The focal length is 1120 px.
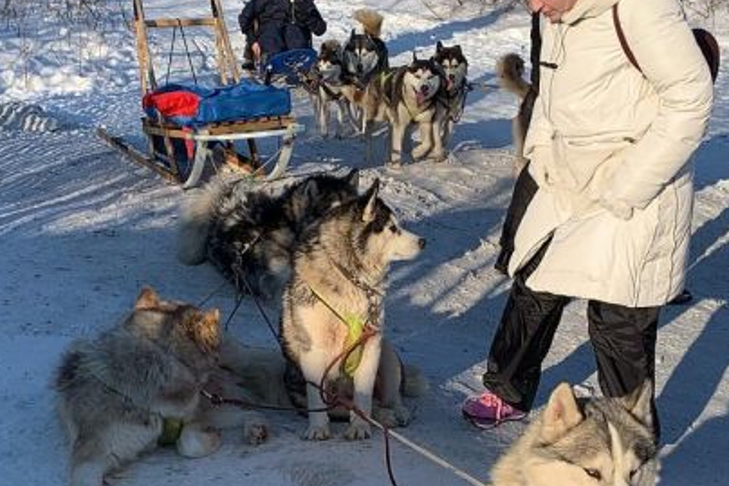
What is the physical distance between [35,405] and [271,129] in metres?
3.01

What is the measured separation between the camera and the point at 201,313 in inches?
169

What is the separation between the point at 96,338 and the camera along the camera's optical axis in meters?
4.35

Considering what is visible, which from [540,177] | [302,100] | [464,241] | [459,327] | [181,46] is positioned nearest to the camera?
[540,177]

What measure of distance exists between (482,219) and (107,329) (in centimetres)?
323

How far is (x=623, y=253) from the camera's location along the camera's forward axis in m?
3.70

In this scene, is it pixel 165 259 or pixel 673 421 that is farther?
pixel 165 259

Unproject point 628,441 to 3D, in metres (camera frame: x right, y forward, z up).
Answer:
(0.58, 2.46, -0.44)

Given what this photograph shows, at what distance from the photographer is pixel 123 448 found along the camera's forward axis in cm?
386

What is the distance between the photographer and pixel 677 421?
476cm

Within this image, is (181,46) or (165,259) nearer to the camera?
(165,259)

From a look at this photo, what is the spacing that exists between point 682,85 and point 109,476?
7.50ft

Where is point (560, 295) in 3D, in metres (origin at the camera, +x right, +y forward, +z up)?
(0.68, 3.93, -0.19)

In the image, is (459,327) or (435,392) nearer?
(435,392)

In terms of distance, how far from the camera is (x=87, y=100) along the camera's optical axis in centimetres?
1218

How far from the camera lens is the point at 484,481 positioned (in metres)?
3.80

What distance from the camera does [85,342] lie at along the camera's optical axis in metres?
4.28

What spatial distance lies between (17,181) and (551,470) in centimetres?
608

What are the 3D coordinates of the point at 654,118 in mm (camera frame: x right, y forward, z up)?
(915, 3606, 390)

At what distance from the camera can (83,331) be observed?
5.13 meters

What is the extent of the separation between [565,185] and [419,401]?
1210 mm

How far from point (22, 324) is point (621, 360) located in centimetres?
279

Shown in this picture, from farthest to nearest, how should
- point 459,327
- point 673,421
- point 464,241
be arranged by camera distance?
1. point 464,241
2. point 459,327
3. point 673,421
